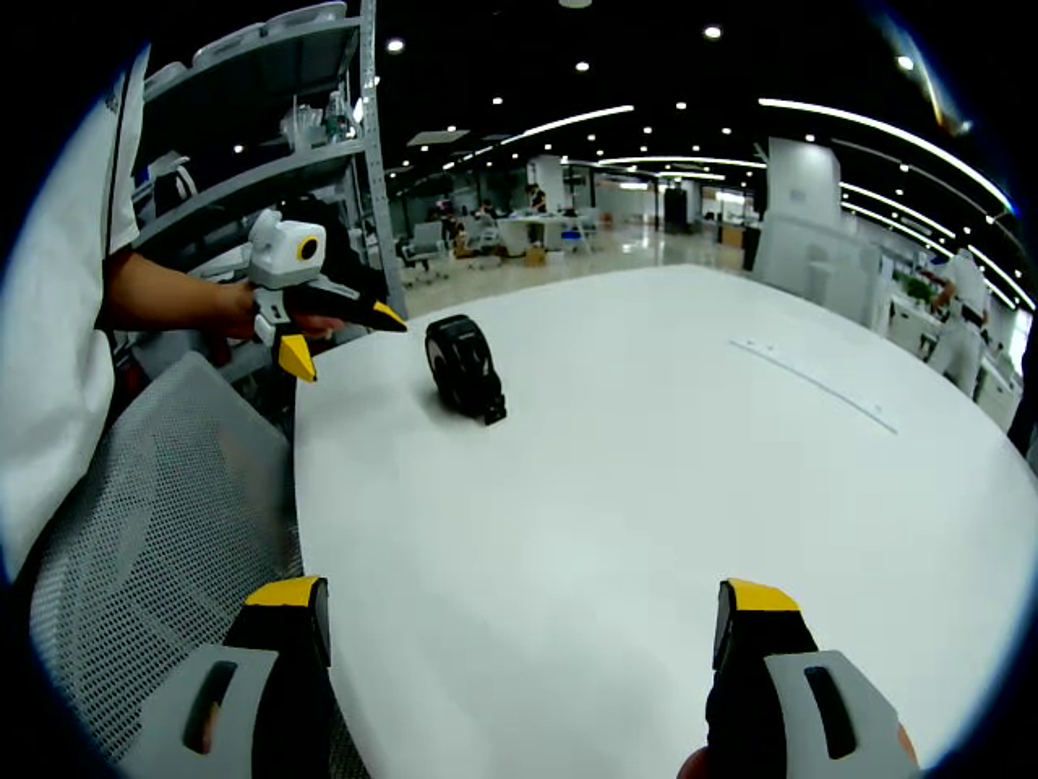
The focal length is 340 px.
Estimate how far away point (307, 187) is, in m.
0.98
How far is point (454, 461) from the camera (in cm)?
27.9
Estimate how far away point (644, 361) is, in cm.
38.2
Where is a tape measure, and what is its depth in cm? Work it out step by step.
Pixel: (464, 365)
Opposite edges: (446, 317), (479, 417)
Apparent size = √((479 - 446)² + (417 - 317)²) = 105 px
True size ≈ 10.5 cm
Depth = focal length · true size / apparent size = 340 · 10.5 / 105 = 34.0 cm
